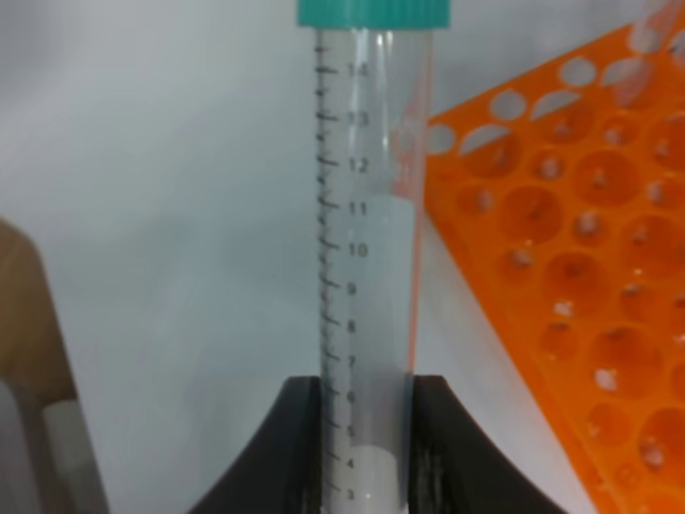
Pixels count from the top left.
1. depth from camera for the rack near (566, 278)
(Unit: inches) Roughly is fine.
12
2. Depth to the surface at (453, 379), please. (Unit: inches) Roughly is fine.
13
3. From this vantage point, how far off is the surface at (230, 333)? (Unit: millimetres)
358
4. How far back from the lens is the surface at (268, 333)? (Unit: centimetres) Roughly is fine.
35
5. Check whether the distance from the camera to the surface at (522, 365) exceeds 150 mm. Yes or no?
Yes.
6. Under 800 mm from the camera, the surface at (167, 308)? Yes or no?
Yes.
